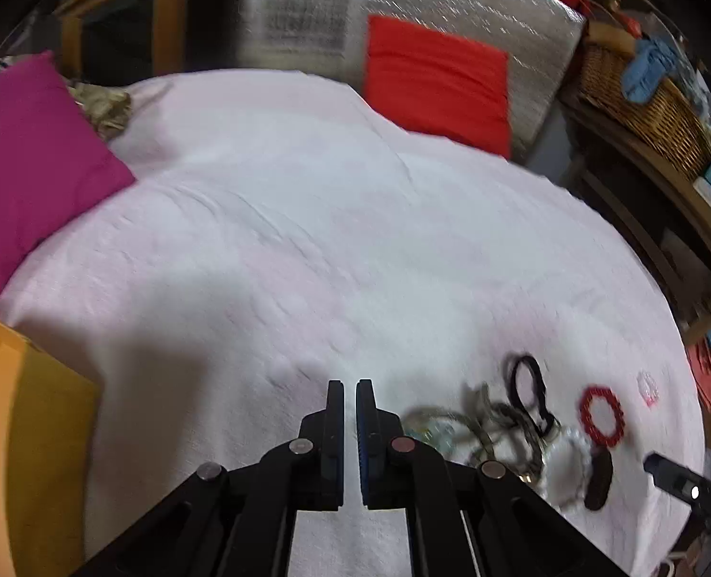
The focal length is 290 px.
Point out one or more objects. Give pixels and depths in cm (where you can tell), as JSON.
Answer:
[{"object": "red bead bracelet", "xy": [601, 417]}, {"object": "magenta cushion", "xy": [26, 177]}, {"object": "orange box", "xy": [16, 439]}, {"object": "wicker basket", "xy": [663, 129]}, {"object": "red cushion", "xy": [436, 82], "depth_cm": 56.0}]

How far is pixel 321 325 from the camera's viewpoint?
177 mm

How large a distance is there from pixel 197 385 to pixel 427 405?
13.1 cm

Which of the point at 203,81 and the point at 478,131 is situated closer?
the point at 203,81

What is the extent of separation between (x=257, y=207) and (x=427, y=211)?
165mm

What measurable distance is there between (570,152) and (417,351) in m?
1.17

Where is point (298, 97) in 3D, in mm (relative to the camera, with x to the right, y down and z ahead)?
(-82, -294, 372)

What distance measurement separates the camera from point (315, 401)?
146 mm

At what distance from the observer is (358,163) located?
1.099 ft

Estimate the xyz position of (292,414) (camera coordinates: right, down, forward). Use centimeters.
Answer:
(-3.2, 6.5, 13.9)

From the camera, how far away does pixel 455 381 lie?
6.66 inches

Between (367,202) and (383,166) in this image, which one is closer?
(367,202)

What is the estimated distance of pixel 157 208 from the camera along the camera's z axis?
0.23 meters

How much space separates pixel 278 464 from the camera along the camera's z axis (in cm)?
6.3

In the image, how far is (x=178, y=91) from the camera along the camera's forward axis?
325 mm

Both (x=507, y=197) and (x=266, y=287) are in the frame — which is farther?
(x=507, y=197)

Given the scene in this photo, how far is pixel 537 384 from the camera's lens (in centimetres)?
17.2

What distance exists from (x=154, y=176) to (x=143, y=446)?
12.75 inches
